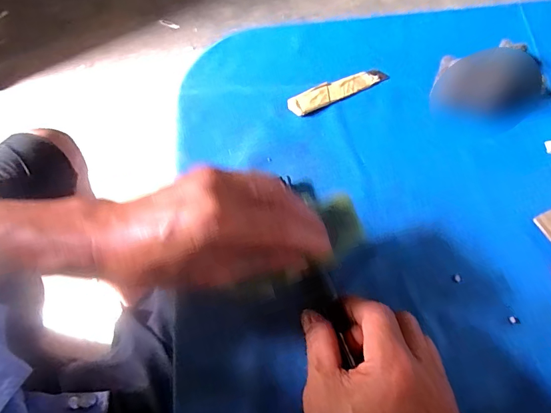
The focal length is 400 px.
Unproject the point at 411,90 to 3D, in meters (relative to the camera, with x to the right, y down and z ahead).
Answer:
(0.139, -0.118, 0.405)

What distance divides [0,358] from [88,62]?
3.764 ft

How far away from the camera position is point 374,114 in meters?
0.40

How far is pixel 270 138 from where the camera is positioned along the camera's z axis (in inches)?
15.39

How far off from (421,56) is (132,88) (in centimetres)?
114.0

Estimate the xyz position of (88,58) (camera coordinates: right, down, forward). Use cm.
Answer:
(-59.7, -47.5, 128.5)

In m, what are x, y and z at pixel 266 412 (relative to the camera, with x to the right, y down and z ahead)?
(-0.007, 0.147, 0.287)

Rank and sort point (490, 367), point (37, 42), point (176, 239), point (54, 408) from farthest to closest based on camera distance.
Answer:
point (37, 42) → point (54, 408) → point (490, 367) → point (176, 239)

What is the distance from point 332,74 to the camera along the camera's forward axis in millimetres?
413

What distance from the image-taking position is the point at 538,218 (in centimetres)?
33.7

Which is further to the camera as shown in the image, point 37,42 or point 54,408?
point 37,42

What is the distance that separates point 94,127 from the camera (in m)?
1.38

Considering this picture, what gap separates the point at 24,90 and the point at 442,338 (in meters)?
1.43

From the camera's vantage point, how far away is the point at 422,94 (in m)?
0.40

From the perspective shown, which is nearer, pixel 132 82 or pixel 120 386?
pixel 120 386

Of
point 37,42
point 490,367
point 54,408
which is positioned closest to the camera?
point 490,367

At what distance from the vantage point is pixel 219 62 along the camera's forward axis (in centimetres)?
42.9

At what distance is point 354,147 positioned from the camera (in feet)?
1.27

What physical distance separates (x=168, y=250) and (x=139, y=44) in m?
1.27

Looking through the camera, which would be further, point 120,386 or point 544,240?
point 120,386

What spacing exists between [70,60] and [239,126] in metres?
1.14

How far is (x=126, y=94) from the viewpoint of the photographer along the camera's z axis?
1.35 meters

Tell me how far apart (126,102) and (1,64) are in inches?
15.29
